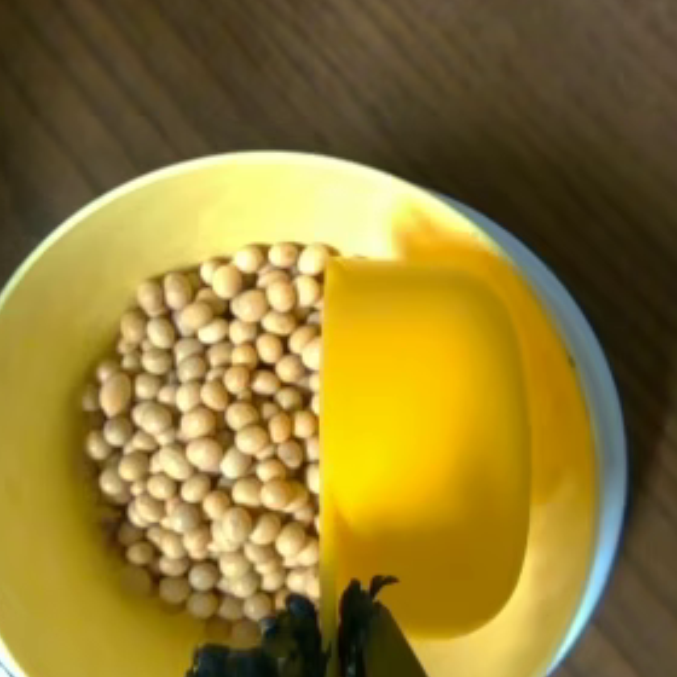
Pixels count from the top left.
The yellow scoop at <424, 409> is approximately 1.3 inches in width.
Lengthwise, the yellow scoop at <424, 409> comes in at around 2.3 inches.
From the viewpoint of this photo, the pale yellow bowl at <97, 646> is 6.4 inches away.
